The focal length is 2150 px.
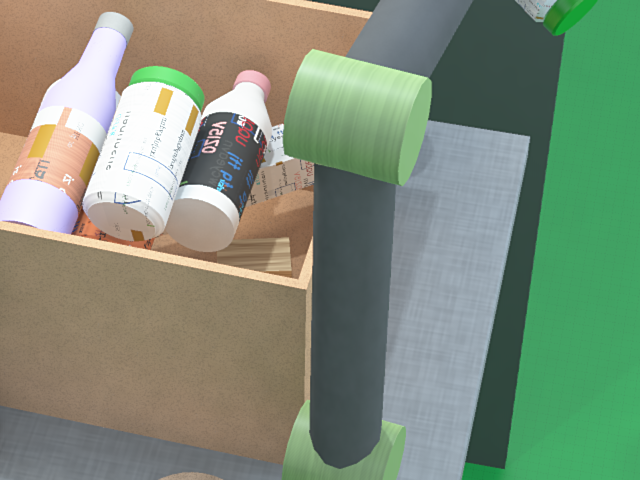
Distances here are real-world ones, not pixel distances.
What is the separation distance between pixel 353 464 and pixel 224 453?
8.07 inches

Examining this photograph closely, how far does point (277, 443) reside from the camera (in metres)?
1.696

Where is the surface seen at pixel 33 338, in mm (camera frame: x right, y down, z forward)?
(-222, 76, 1673)

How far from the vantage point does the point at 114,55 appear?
5.745 ft

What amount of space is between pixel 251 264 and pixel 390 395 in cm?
16.5

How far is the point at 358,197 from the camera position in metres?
1.331

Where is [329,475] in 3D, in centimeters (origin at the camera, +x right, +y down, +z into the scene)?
(0.7, 16.9, 155.0)

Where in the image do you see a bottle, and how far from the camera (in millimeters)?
(222, 166), 1695 millimeters

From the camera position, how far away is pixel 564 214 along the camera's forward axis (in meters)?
2.980

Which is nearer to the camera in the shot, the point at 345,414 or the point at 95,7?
the point at 345,414

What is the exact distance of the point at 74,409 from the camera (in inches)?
68.08

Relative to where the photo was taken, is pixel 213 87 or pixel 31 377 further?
pixel 213 87

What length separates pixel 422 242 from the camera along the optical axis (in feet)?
6.157

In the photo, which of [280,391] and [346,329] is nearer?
[346,329]

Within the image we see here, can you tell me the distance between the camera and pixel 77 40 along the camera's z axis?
1.842 m

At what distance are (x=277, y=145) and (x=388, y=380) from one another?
0.215 m

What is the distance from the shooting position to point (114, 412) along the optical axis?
1719 millimetres

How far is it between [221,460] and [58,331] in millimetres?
172
